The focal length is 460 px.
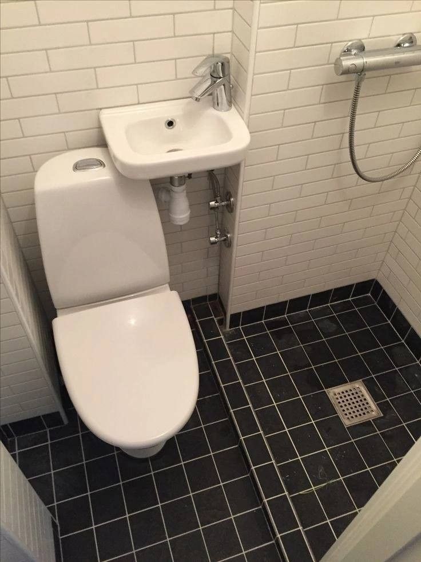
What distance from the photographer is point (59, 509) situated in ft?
4.97

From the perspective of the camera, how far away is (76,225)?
4.36 ft

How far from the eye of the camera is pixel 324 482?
1.55 m

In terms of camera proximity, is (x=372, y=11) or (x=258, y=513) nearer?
(x=372, y=11)

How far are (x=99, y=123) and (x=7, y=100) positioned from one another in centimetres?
25

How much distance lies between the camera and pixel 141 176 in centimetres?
121

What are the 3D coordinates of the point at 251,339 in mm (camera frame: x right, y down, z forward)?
(175, 247, 1947)

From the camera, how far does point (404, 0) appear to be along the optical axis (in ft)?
4.00

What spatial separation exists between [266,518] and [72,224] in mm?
1112

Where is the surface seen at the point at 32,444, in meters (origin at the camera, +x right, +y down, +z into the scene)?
(-0.64, 0.59, 1.66)

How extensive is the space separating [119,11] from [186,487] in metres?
1.45

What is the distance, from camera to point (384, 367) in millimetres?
1864

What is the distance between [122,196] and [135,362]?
0.48 m

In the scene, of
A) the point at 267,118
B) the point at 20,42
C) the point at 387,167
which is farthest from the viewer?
the point at 387,167

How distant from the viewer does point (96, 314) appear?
144 centimetres

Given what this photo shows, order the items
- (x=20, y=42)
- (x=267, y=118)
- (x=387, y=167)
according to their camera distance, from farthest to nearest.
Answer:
(x=387, y=167), (x=267, y=118), (x=20, y=42)

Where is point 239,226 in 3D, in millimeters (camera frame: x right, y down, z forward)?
(103, -193, 1616)

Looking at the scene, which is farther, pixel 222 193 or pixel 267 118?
pixel 222 193

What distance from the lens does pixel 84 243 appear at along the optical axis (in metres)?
1.37

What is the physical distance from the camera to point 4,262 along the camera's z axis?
1.25 metres

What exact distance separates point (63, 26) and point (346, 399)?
5.03ft

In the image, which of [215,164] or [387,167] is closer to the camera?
[215,164]

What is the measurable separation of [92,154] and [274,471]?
1174 millimetres
